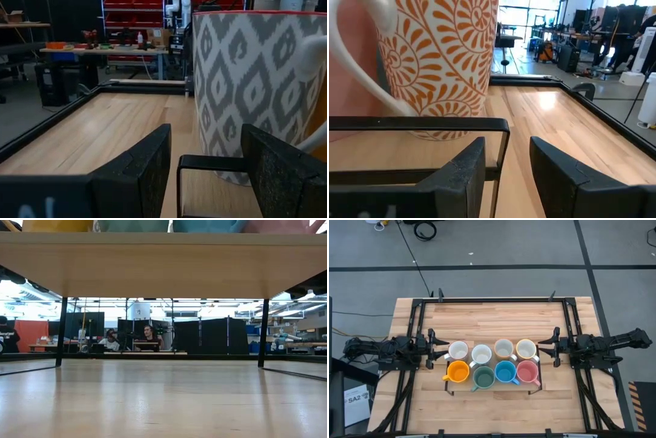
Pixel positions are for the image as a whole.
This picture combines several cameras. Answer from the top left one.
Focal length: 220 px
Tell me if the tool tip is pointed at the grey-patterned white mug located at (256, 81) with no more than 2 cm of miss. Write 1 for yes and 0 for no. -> 0
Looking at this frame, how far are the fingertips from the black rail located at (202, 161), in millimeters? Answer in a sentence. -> The black rail located at (202, 161) sits 23 mm from the gripper's fingertips.
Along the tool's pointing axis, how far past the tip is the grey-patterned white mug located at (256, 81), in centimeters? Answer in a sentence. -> For the fingertips to be even with the grey-patterned white mug located at (256, 81), the arm must advance 3.0 cm.
